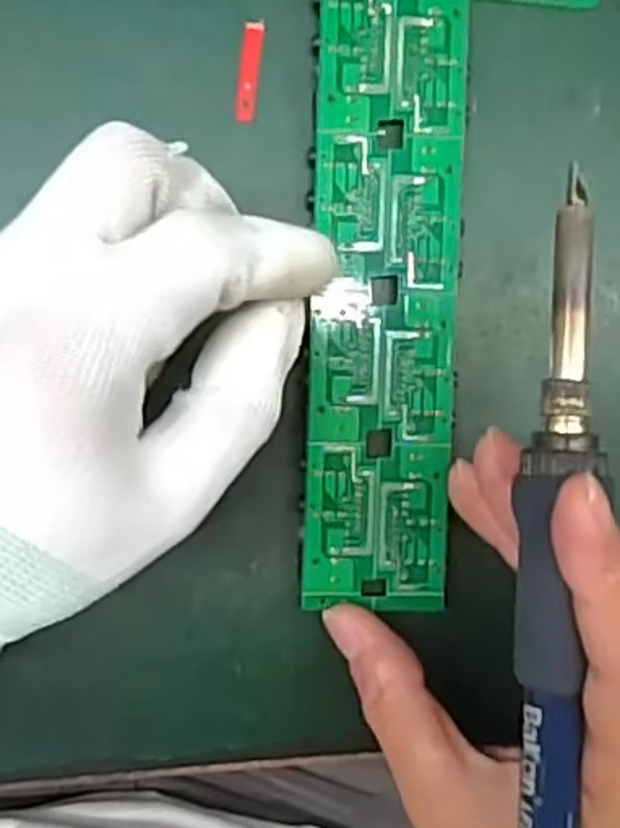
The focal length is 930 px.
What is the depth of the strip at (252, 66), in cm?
26.0
